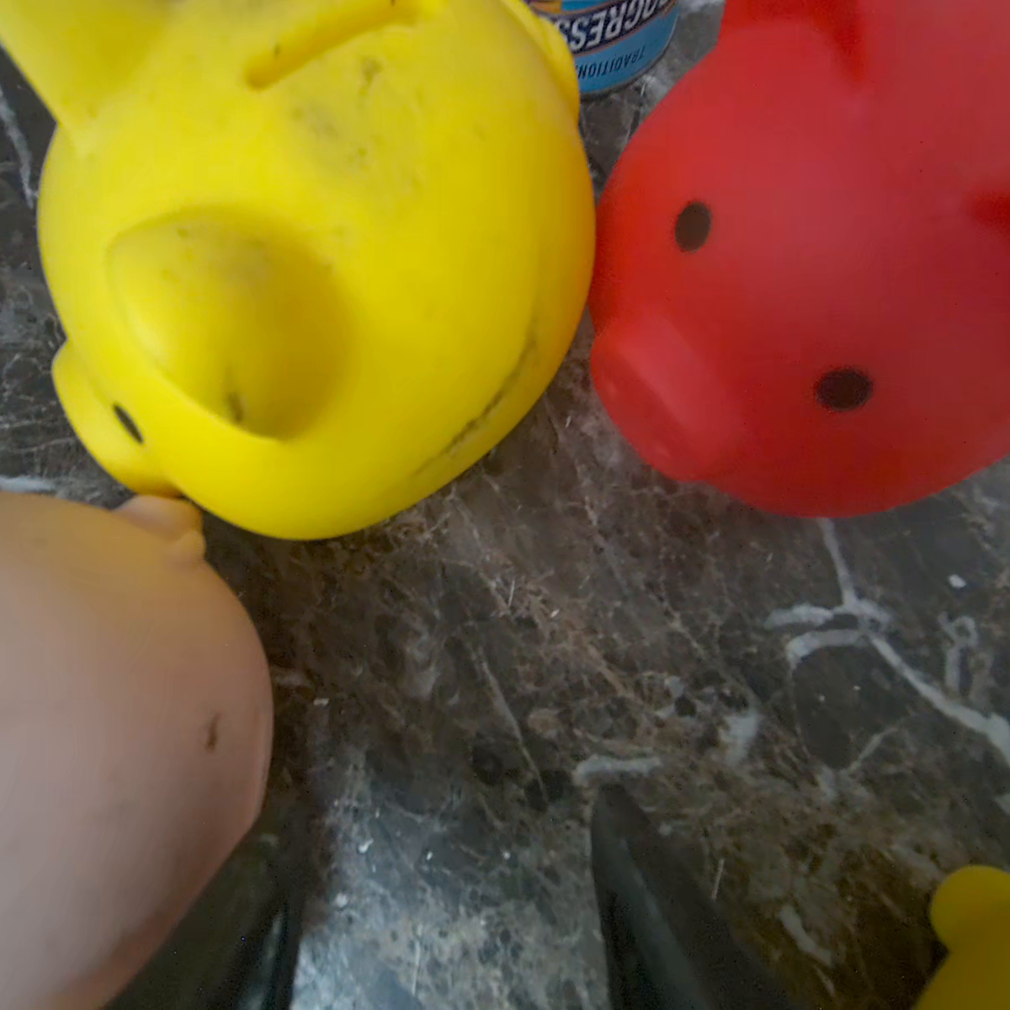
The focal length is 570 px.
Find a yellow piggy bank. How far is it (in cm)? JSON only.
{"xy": [318, 215], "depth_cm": 8.2}
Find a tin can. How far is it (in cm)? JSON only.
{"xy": [615, 33], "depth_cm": 18.5}
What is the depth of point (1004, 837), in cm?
14.8
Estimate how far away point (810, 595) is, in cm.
16.3
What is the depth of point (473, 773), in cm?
15.4
